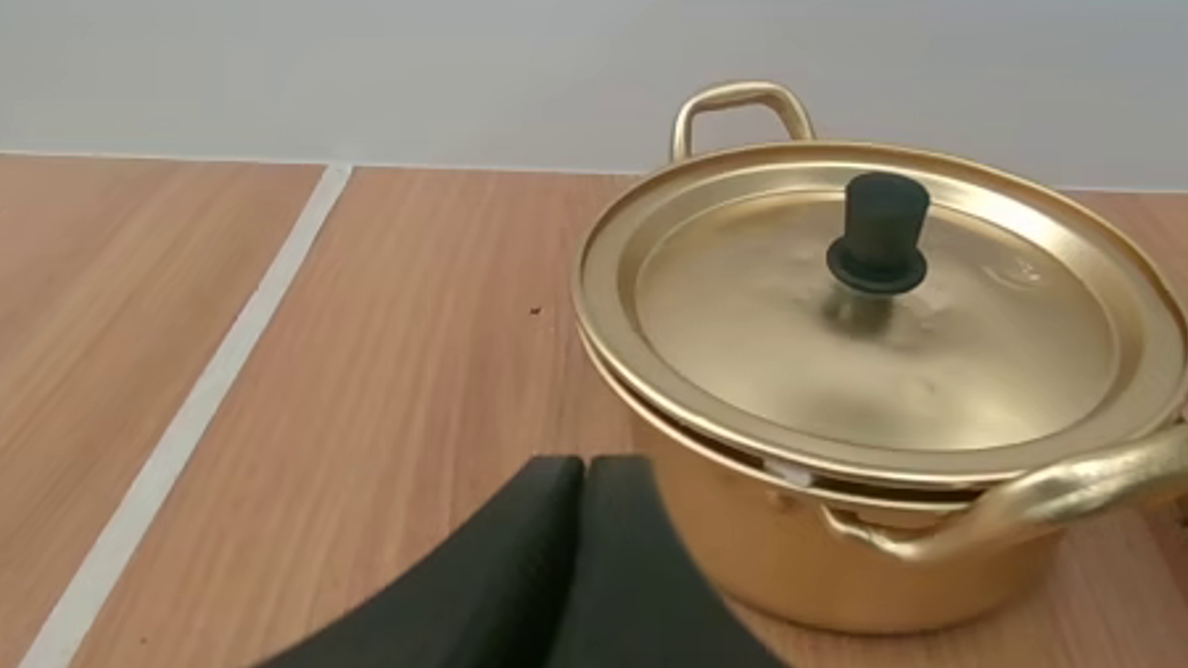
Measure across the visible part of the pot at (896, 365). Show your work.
Real span ~ 18.7 cm
Edge pixels: (724, 86), (1032, 581)
Span in the image = sqrt((1032 - 724)**2 + (581 - 86)**2) = 583 px
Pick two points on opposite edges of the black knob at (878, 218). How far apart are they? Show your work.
Real span ~ 3.3 cm
Edge pixels: (875, 294), (880, 173)
Span in the image = sqrt((880 - 875)**2 + (294 - 173)**2) = 121 px
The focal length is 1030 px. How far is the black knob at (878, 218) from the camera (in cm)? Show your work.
Distance = focal length * real span / span in the image = 1030 * 3.3 / 121 = 28.1 cm
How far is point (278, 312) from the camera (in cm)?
38.6
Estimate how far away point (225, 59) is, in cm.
46.0
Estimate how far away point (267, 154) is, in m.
0.486
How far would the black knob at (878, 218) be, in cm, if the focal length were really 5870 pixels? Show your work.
Distance = focal length * real span / span in the image = 5870 * 3.3 / 121 = 160.1 cm
